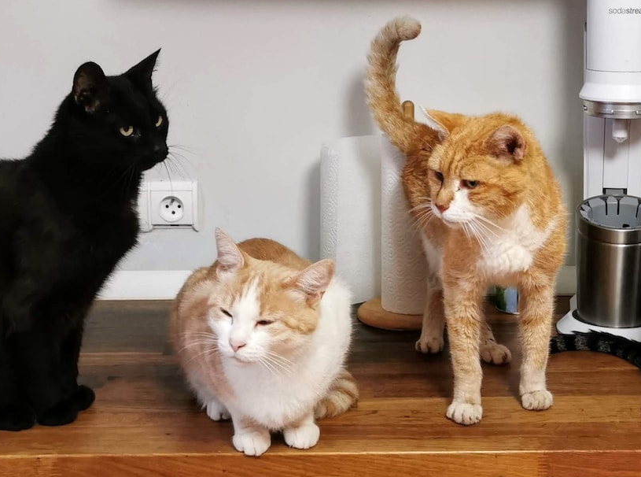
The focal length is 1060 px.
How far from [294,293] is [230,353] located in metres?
0.10

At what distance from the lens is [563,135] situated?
1.73 m

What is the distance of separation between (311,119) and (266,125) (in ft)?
0.25

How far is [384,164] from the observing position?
5.20 ft

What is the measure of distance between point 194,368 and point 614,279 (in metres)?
0.63

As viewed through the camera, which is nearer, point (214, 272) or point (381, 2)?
point (214, 272)

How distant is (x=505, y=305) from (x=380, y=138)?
0.36 metres

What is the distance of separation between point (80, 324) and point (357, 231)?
0.49 meters

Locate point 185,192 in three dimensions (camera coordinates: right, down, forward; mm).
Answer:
(-225, -77, 1766)

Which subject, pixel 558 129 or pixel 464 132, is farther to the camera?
pixel 558 129

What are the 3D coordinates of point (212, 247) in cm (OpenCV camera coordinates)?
(-18, 2, 181)

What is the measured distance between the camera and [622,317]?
1.55m

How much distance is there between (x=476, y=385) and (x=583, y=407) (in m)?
0.15

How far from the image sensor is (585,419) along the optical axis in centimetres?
132

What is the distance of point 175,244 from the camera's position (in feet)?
5.89

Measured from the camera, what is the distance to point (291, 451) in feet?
4.08

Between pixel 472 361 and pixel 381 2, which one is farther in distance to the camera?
pixel 381 2

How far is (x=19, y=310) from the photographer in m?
1.28

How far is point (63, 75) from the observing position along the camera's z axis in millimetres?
1716

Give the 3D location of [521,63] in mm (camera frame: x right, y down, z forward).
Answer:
(326, -284, 1705)

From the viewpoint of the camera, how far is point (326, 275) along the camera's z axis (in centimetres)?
121
